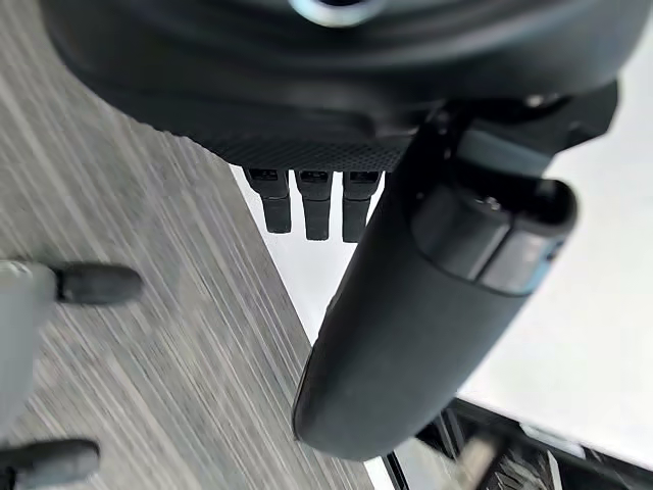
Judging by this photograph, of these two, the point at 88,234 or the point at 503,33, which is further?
the point at 88,234

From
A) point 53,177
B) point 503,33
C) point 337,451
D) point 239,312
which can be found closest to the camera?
point 503,33

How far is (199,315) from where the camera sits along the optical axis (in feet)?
1.978

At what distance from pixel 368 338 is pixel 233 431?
707mm

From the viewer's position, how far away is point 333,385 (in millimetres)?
63

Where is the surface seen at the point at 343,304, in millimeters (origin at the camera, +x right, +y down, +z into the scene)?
(0, 8, 60)

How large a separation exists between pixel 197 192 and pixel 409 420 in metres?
0.635

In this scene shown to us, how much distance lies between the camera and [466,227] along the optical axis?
0.044 m

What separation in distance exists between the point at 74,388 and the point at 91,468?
0.467 ft

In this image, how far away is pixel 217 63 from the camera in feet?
0.142

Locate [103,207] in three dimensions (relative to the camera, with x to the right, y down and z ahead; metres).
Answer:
(-0.406, -0.092, 0.521)

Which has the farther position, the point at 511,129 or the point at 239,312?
the point at 239,312

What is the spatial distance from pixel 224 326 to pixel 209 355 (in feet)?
0.206

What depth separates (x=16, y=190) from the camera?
46.1cm

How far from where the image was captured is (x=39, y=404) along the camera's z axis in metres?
0.484

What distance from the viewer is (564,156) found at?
20.0 cm

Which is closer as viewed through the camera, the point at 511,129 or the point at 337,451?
the point at 511,129

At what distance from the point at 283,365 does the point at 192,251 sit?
0.319 m

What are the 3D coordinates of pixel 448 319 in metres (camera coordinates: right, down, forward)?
(0.018, 0.010, 0.051)

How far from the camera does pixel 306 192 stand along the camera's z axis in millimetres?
144

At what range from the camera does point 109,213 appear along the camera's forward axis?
1.726 feet

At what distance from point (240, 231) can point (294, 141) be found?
0.609 meters

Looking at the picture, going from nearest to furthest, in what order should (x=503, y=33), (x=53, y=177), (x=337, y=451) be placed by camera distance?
(x=503, y=33), (x=337, y=451), (x=53, y=177)
